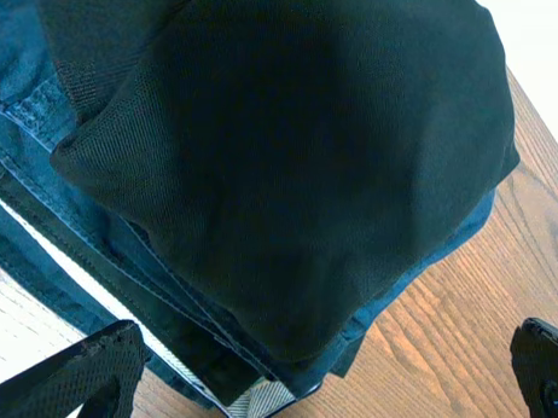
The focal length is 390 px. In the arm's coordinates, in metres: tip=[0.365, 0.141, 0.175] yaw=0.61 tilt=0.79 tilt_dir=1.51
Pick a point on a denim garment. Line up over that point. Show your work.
Denim garment: at (4, 99)
Spot straight below the gripper: (219, 302)
Error right in the picture ≈ -0.080 m
Error up in the picture ≈ 0.072 m
Picture right, in the arm's axes = (cos(yaw), sin(yaw)) = (cos(0.61), sin(0.61)) = (0.820, 0.573)
Picture up, in the arm's axes = (-sin(yaw), cos(yaw)) = (-0.573, 0.820)
Move = error right · picture right + error up · picture up = -0.080 · (0.820, 0.573) + 0.072 · (-0.573, 0.820) = (-0.107, 0.013) m
Goal = tip + move = (0.365, 0.141) + (-0.107, 0.013) = (0.258, 0.154) m
Length of the move = √((-0.107)² + 0.013²) = 0.108 m
Lined up already (within 0.02 m)? 0.108 ≥ 0.02, so no
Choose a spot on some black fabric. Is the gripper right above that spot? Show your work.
Black fabric: at (291, 138)
Spot straight below the gripper: (219, 302)
Error right in the picture ≈ 0.019 m
Error up in the picture ≈ 0.069 m
Picture right, in the arm's axes = (cos(yaw), sin(yaw)) = (cos(0.61), sin(0.61)) = (0.820, 0.573)
Picture up, in the arm's axes = (-sin(yaw), cos(yaw)) = (-0.573, 0.820)
Move = error right · picture right + error up · picture up = 0.019 · (0.820, 0.573) + 0.069 · (-0.573, 0.820) = (-0.024, 0.067) m
Goal = tip + move = (0.365, 0.141) + (-0.024, 0.067) = (0.341, 0.208) m
Length of the move = √((-0.024)² + 0.067²) = 0.071 m
Lined up (within 0.02 m)? 0.071 ≥ 0.02, so no
